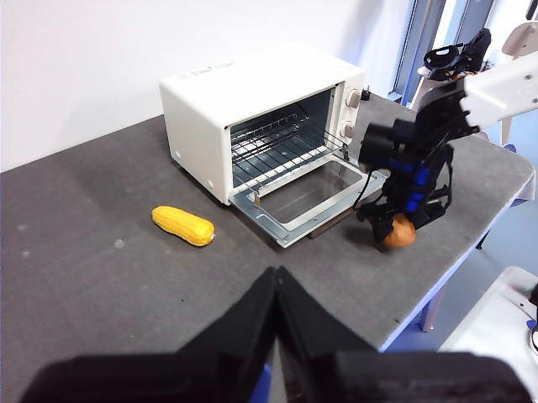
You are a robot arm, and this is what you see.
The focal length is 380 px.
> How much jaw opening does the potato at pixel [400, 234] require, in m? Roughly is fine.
Best guess: 0.04 meters.
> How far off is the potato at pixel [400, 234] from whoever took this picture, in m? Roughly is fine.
0.62 meters from the camera.
